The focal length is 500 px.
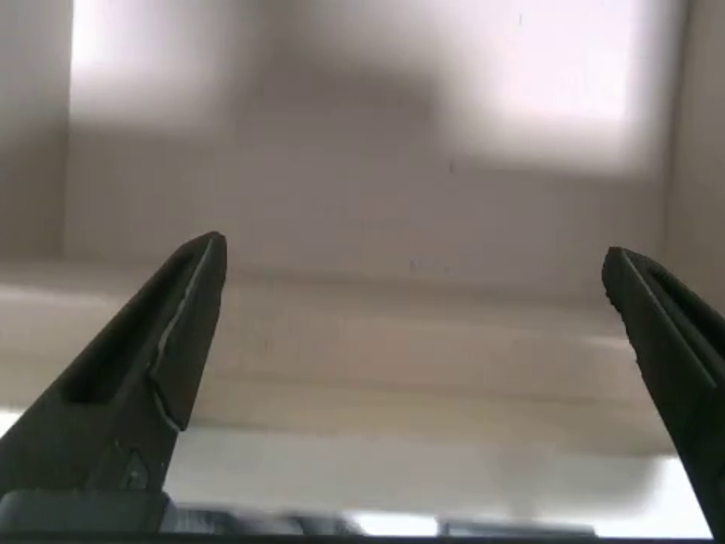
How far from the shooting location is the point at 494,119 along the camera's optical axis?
249 millimetres

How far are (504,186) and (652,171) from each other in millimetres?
77

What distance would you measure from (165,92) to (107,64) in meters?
0.031

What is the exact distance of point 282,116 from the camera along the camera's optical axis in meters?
0.248

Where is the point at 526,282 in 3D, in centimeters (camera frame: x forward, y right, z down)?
(25.9, 8.7, 0.6)

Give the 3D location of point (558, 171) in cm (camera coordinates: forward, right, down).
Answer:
(25.1, 10.1, -5.2)

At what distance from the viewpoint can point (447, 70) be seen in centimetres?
24.6

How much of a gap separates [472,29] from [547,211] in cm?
9.9

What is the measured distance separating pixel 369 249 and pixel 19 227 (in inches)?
6.22

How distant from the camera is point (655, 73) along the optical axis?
24.5 centimetres

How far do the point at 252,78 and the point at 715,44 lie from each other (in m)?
0.218

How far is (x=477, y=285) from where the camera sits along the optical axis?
0.260 metres

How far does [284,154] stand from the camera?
251mm

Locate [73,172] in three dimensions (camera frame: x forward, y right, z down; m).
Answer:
(0.255, -0.145, -0.050)

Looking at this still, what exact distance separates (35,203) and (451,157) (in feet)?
0.649

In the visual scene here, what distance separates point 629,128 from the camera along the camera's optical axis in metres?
0.248

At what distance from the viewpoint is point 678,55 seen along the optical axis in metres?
0.242

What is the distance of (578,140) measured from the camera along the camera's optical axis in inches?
9.81
